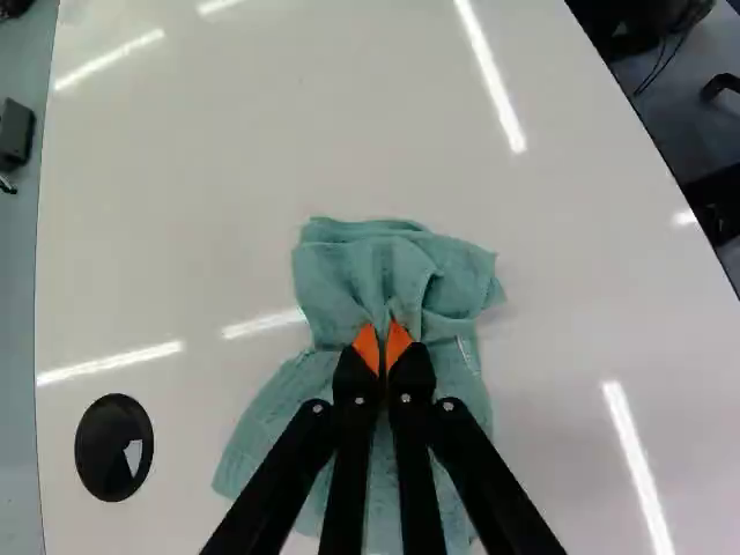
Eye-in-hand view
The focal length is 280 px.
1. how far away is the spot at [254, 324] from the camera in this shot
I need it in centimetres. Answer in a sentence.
It's about 21.9 cm away.
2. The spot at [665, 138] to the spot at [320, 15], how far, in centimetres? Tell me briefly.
About 130.2 cm.
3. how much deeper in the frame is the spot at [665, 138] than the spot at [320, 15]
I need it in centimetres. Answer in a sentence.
The spot at [665, 138] is farther by 68.0 cm.
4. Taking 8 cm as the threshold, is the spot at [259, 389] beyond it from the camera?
Yep
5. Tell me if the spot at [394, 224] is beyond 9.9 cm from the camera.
Yep
